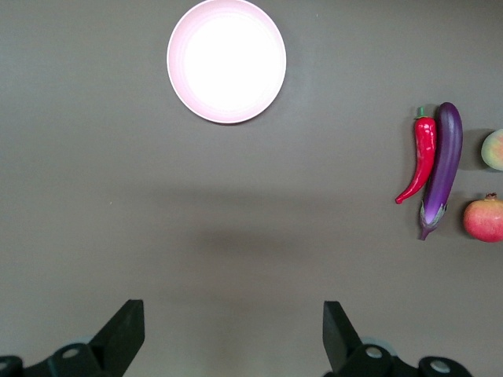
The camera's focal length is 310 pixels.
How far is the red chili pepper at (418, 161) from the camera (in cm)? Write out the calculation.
Real size ≈ 14.1 cm
Edge pixels: (410, 196), (430, 118)
Size in pixels = √((430 − 410)² + (196 − 118)²) = 81 px
Depth = focal length × real size ÷ size in pixels = 310 × 14.1 ÷ 81 = 54.0 cm
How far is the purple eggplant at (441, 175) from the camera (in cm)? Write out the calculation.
Real size ≈ 22.1 cm
Edge pixels: (432, 230), (453, 105)
Size in pixels = √((453 − 432)² + (230 − 105)²) = 127 px
Depth = focal length × real size ÷ size in pixels = 310 × 22.1 ÷ 127 = 53.9 cm
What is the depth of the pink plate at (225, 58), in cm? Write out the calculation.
Real size ≈ 19.7 cm
Edge pixels: (167, 61), (285, 61)
Size in pixels = 285 − 167 = 118 px
Depth = focal length × real size ÷ size in pixels = 310 × 19.7 ÷ 118 = 51.8 cm
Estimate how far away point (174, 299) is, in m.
0.614
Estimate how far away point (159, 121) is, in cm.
54.5
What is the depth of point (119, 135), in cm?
55.0
